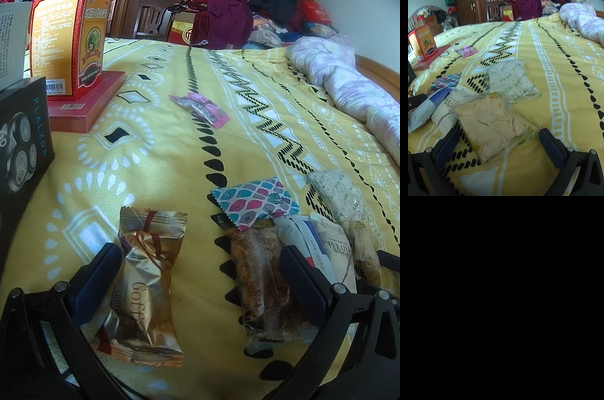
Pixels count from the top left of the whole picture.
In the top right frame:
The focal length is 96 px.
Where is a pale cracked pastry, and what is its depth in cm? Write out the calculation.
Location: (491, 121)
Edge pixels: (466, 137), (508, 108)
Span in pixels = sqrt((508 - 466)^2 + (137 - 108)^2) = 51 px
Real span ≈ 5.5 cm
Distance = focal length * real span / span in pixels = 96 * 5.5 / 51 = 10.4 cm
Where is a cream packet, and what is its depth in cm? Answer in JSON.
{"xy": [445, 113], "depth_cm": 11.1}
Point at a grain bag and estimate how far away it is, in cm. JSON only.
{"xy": [512, 79], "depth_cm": 14.0}
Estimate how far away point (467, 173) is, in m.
0.069
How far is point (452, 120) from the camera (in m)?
0.106
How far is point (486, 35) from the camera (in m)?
0.387
